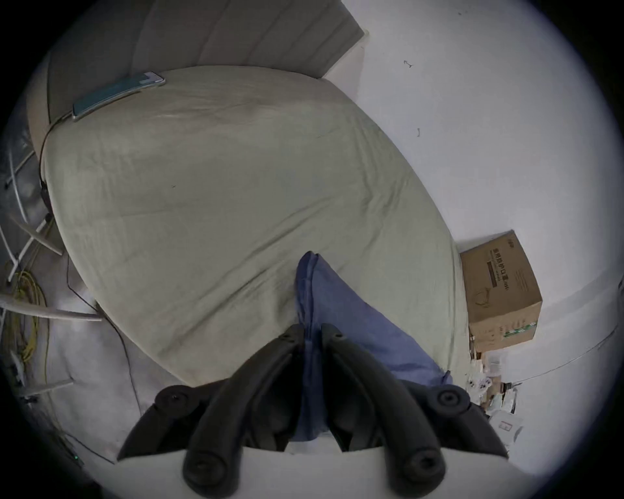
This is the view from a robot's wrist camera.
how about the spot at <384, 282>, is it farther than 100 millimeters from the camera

Yes.

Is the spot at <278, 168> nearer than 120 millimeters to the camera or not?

No.

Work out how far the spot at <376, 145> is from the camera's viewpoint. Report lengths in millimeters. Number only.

588

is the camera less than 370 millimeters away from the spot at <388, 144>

No.

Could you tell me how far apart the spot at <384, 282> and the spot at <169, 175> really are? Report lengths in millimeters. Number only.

327

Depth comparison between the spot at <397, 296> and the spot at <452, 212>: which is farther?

spot at <452, 212>

